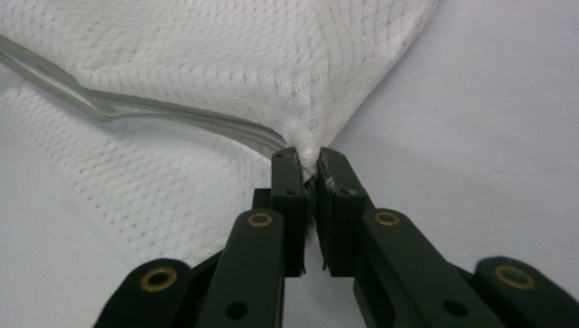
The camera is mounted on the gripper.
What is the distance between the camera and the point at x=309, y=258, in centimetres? 11.5 cm
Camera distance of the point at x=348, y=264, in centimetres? 7.8 cm
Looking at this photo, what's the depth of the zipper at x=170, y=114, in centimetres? 15.3 cm
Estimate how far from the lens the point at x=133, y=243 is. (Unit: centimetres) 14.2 cm
